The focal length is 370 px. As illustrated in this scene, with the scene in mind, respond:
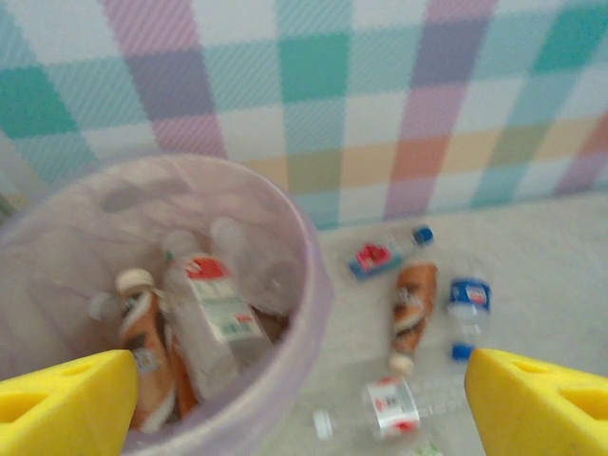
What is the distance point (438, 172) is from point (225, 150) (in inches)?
14.32

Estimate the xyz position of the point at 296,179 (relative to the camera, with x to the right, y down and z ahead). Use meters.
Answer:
(-0.003, -0.081, 0.603)

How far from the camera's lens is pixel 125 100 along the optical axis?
454 millimetres

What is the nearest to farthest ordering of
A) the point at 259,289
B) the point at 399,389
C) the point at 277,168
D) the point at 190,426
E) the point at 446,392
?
the point at 190,426 → the point at 259,289 → the point at 399,389 → the point at 446,392 → the point at 277,168

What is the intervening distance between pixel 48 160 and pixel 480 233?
0.69m

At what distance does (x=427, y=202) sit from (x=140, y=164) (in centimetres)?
52.4

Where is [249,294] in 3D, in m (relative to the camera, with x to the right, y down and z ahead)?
(-0.044, 0.058, 0.336)

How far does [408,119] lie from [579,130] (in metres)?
0.32

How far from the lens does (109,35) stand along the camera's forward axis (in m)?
0.40

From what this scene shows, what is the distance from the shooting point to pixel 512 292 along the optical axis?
0.59 metres

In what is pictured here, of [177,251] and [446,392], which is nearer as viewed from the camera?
[177,251]

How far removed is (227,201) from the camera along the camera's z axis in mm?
383

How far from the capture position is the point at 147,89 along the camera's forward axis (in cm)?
44.9

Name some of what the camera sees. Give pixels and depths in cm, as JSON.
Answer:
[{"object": "brown bottle", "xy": [142, 342], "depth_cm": 31.4}, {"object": "red-topped label", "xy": [215, 306], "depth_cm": 31.2}, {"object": "bin", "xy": [319, 285], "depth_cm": 28.7}]

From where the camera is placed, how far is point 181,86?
45.3 cm

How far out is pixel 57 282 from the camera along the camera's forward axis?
13.90 inches

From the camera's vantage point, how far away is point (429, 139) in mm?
586

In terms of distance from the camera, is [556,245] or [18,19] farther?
[556,245]
